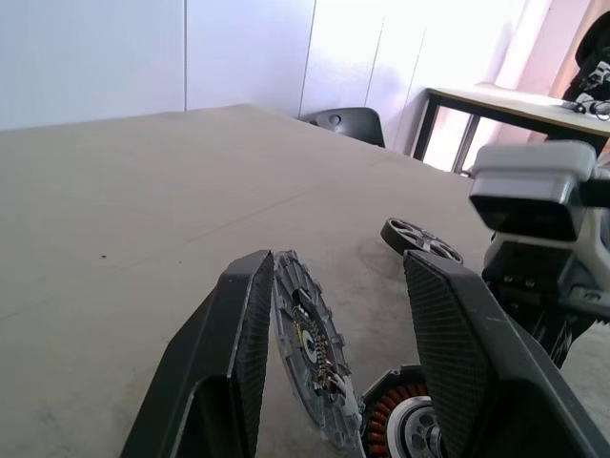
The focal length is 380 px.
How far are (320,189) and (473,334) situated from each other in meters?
0.419

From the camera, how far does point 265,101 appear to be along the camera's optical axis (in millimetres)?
911

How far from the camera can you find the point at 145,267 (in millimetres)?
288

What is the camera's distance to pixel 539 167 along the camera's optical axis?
148mm

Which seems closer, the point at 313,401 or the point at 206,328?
the point at 206,328

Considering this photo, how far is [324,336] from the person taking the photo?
18.0cm

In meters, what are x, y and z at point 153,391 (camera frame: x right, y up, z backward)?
(-0.025, -0.026, -0.062)

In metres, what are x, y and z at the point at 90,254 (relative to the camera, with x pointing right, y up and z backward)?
(-0.168, -0.017, -0.293)

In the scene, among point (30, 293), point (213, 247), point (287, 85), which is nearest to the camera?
point (30, 293)

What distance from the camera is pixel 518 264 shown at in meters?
0.187

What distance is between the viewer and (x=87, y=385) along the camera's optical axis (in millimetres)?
194

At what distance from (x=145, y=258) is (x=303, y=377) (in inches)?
8.27

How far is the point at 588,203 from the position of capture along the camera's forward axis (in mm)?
151

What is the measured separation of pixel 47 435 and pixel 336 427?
0.443ft

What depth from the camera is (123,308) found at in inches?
9.74

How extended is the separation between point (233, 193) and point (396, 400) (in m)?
0.304

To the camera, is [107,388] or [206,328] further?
[107,388]

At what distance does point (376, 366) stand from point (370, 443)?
0.226ft

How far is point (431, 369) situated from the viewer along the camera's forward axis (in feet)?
0.281

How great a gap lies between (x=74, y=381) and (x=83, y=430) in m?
0.031

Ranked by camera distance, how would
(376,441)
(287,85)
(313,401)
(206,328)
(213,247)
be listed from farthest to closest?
(287,85), (213,247), (376,441), (313,401), (206,328)

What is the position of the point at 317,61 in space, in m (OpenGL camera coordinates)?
(0.034, 0.460, -1.008)
